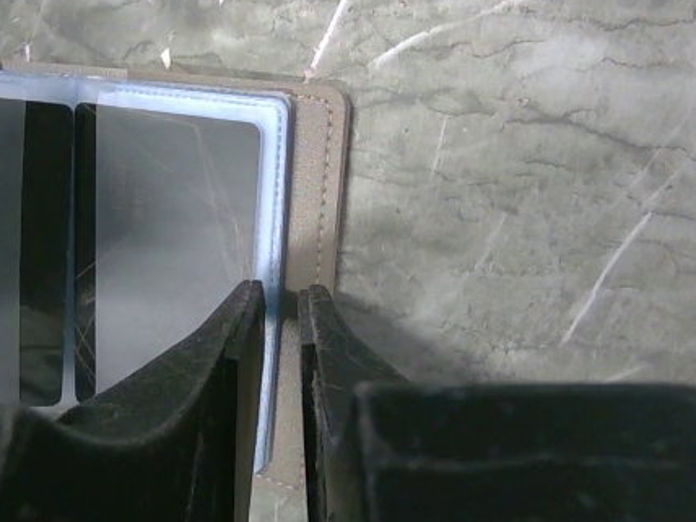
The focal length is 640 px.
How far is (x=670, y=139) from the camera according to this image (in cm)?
12.2

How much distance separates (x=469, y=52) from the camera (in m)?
0.130

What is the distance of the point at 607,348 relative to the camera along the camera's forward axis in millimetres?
135

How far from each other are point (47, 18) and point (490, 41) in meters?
0.118

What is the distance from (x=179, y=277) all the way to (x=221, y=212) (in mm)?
22

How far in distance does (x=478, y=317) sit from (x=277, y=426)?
61 millimetres

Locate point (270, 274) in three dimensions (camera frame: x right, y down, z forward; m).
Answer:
(-0.019, 0.003, 0.154)

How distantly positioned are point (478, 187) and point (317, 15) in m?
0.052

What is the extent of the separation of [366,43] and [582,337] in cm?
7.7

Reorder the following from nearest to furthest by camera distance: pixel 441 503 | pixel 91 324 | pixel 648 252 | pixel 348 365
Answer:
pixel 441 503, pixel 348 365, pixel 648 252, pixel 91 324

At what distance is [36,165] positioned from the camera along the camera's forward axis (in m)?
0.162

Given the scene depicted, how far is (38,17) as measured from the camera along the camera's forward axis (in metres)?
0.166

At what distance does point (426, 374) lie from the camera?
0.150m

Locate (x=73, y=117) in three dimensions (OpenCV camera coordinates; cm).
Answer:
(-7.0, -3.6, 15.6)

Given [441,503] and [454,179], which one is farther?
[454,179]

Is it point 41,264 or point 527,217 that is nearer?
point 527,217

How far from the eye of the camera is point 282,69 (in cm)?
14.5

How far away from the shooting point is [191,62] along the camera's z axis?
6.01 inches

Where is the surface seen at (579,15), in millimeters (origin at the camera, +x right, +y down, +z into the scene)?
(44, -47, 121)

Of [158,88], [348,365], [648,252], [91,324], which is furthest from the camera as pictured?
[91,324]

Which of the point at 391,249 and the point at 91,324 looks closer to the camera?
the point at 391,249

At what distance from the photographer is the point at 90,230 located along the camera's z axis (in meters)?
0.164
